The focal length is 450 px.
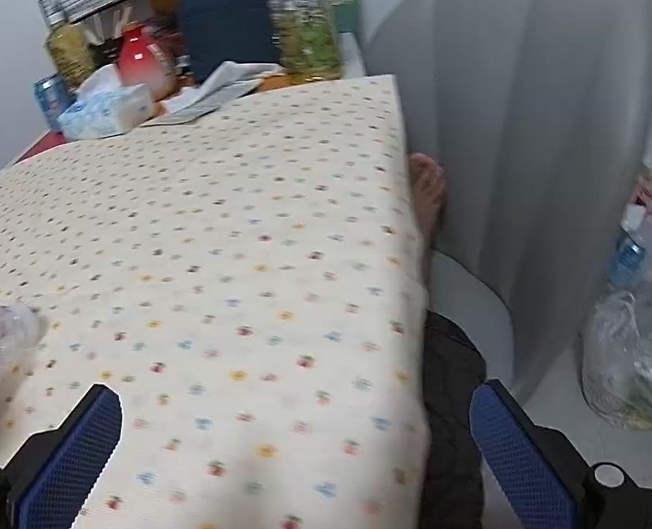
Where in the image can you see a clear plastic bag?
(647, 363)

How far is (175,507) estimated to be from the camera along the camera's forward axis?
17.6 centimetres

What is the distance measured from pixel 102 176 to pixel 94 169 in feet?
0.14

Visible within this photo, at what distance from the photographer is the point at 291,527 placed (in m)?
0.17

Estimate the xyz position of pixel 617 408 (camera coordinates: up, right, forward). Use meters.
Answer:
(-0.322, 0.662, 0.806)

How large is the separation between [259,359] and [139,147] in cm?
40.6

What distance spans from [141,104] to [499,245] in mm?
571

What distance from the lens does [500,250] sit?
60.8 cm

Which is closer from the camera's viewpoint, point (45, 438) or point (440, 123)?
point (45, 438)

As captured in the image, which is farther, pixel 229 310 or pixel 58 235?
pixel 58 235

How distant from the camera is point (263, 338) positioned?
251 mm

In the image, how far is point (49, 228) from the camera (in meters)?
0.41

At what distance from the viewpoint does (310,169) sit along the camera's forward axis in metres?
0.39

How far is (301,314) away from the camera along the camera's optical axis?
0.855 feet

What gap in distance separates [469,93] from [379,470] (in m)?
0.54

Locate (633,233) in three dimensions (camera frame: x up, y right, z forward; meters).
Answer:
(0.064, 0.675, 0.799)

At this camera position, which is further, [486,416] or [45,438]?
[486,416]

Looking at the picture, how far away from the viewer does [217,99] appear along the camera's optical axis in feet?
2.02
